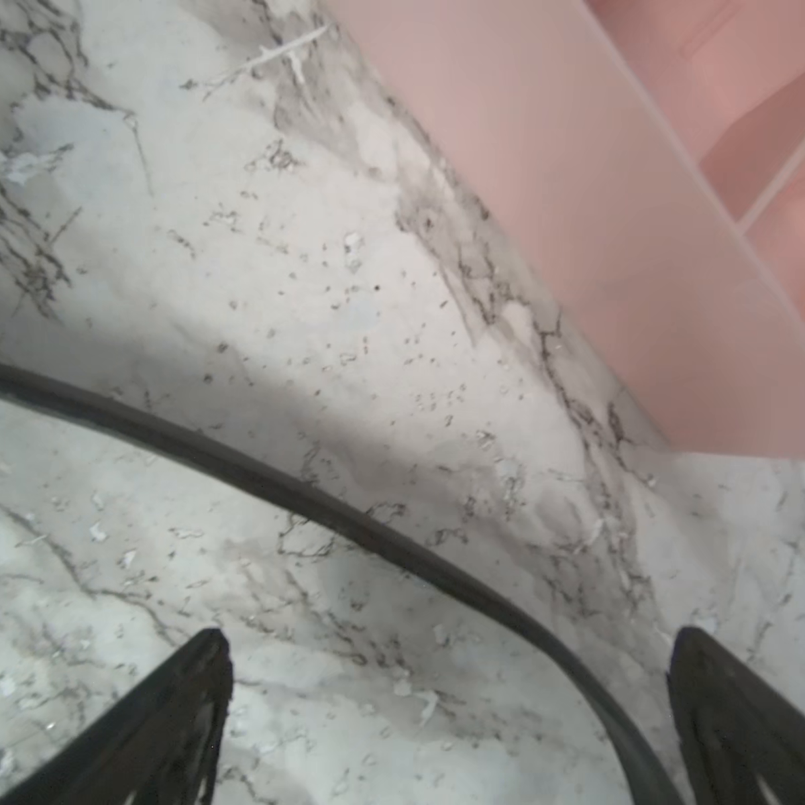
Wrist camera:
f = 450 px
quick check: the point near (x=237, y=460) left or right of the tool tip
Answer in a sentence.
In the photo, the point near (x=237, y=460) is found to the left of the gripper.

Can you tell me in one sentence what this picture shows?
A close view of a white and grey marble-patterned surface with a dark cable running across it, part of a pink plastic container at the top right, and dark gripper fingertips at the bottom edge.

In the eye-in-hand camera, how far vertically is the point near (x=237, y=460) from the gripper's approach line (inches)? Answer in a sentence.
In the end effector frame, the vertical misalignment between the approach axis and the point near (x=237, y=460) is 0.6 inches up.

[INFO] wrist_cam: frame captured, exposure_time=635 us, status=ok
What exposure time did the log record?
The log recorded an exposure time of 635 us.

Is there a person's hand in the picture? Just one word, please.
No

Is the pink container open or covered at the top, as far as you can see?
It looks open at the top.

